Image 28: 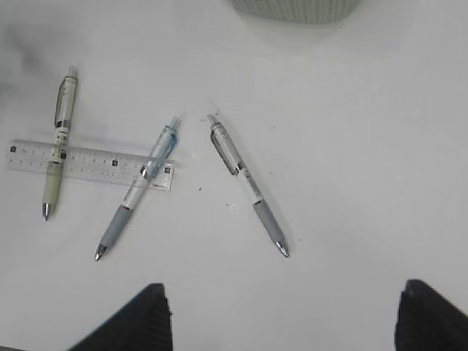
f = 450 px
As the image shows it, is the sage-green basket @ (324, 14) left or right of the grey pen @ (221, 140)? right
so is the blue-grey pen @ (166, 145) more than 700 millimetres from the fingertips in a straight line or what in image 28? No
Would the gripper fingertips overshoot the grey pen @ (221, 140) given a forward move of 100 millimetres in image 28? No
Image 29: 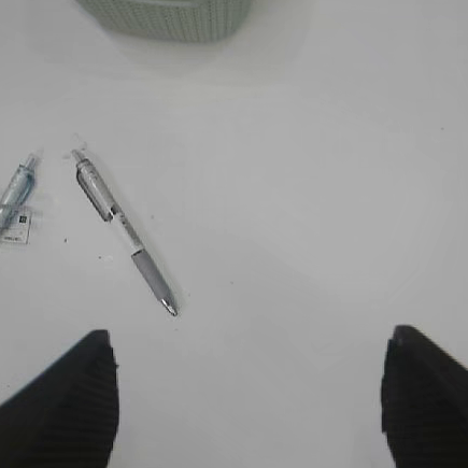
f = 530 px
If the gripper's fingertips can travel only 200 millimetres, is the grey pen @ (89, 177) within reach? No
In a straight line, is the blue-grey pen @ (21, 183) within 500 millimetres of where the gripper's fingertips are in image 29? Yes
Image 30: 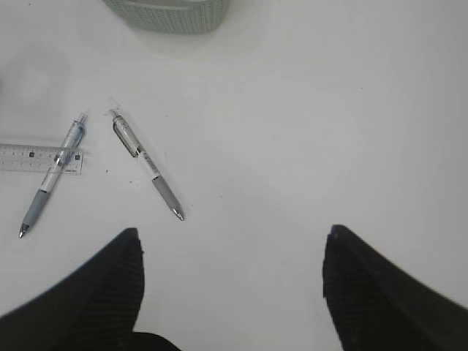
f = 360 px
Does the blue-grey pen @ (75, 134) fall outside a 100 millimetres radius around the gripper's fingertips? Yes
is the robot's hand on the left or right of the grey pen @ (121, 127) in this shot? right
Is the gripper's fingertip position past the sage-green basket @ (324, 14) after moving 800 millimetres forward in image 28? Yes
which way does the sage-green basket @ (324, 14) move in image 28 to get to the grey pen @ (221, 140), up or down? down
